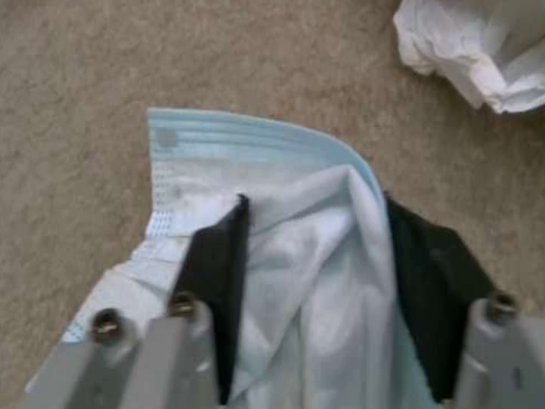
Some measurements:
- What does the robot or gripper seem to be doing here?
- Picking up an item from the floor.
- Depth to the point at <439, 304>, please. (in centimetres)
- ~8.8 centimeters.
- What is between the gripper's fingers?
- A pale blue and white face mask is between the gripper's fingers.
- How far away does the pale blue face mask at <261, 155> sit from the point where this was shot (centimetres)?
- ~13.3 centimeters.
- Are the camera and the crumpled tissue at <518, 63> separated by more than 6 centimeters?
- Yes.
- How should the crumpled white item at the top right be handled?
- Pinch it gently to avoid tearing it.
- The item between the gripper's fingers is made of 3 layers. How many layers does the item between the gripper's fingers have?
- 3 layers
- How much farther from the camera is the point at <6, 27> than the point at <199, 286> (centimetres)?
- ~9.4 centimeters.
